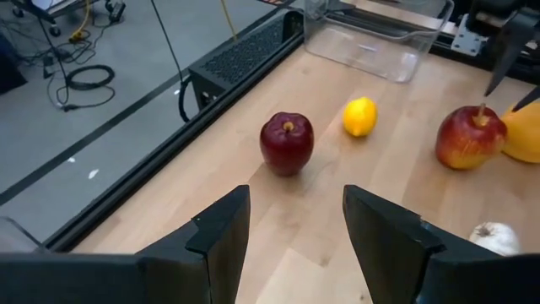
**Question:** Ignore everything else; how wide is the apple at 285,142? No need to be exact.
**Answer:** 0.07 metres.

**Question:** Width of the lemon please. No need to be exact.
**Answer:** 0.05 metres.

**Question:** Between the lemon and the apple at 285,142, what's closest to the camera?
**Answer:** The apple.

